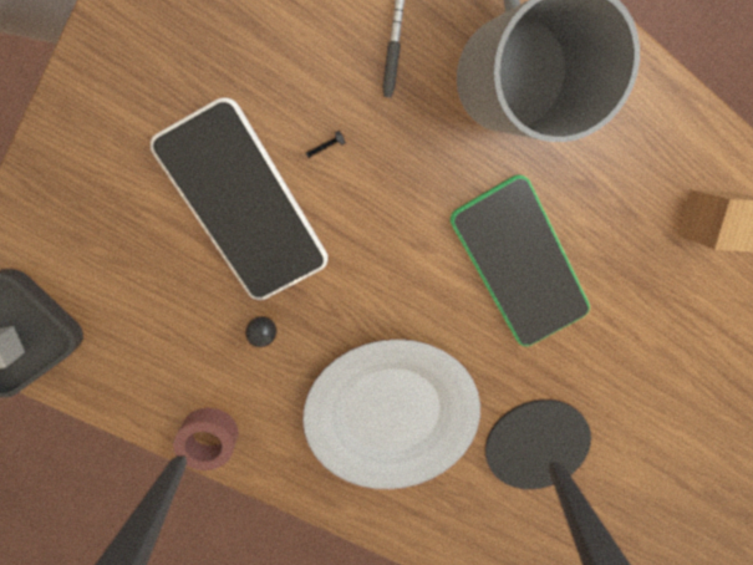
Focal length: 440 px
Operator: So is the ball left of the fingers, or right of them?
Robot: Looks like left.
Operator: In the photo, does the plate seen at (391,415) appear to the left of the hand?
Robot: No
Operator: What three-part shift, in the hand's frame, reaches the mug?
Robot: To get to the mug: 5.0 inches right, 3.3 inches up and 10.4 inches forward.
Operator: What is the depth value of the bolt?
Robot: 12.9 inches from the camera.
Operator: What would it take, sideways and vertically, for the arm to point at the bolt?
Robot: 1.3 inches left and 1.0 inches up to line up with the bolt.
